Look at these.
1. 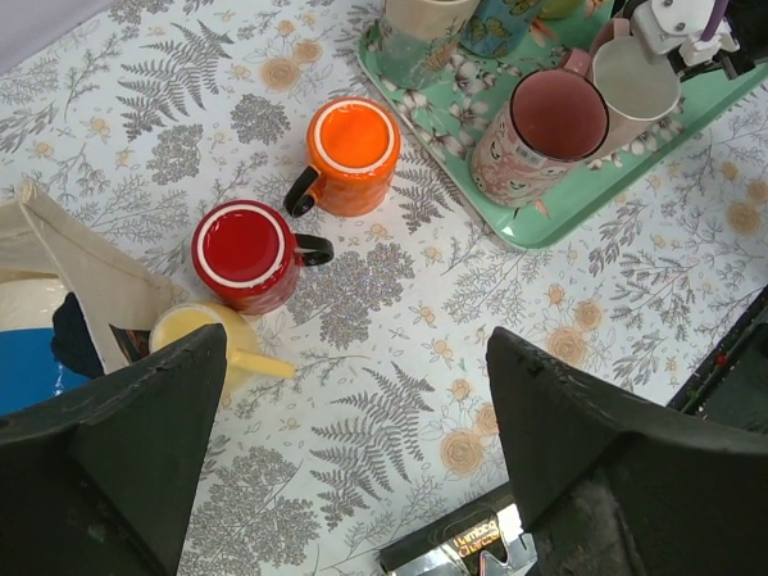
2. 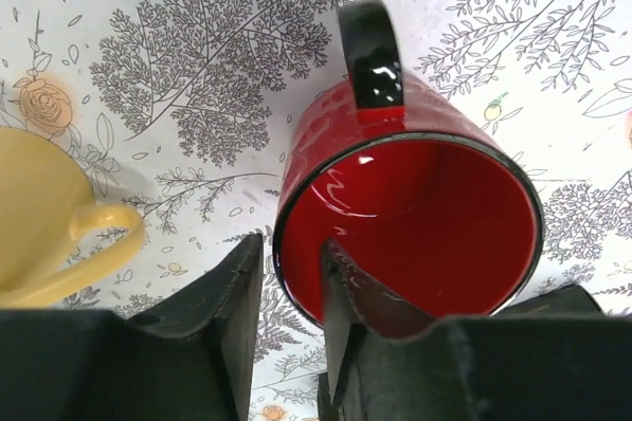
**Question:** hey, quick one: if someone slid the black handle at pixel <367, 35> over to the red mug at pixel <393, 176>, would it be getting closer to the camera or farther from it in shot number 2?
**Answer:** farther

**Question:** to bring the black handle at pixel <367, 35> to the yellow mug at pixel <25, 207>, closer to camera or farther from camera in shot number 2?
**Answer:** farther

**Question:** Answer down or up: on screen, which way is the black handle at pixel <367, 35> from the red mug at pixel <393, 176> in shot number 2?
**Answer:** up

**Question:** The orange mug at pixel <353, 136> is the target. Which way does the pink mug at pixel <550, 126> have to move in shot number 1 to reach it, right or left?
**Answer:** left

